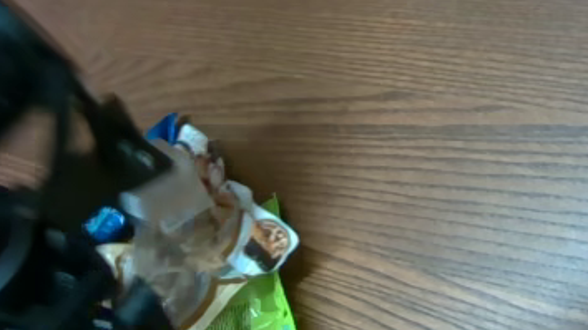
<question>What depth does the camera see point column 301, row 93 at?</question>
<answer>Looks like 0.438 m.</answer>
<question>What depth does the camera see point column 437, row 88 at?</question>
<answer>Looks like 0.378 m.</answer>
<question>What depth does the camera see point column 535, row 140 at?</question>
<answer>Looks like 0.334 m.</answer>
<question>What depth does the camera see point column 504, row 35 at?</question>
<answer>Looks like 0.362 m.</answer>
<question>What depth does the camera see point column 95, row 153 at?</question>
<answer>Looks like 0.284 m.</answer>
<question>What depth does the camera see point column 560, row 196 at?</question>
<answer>Looks like 0.318 m.</answer>
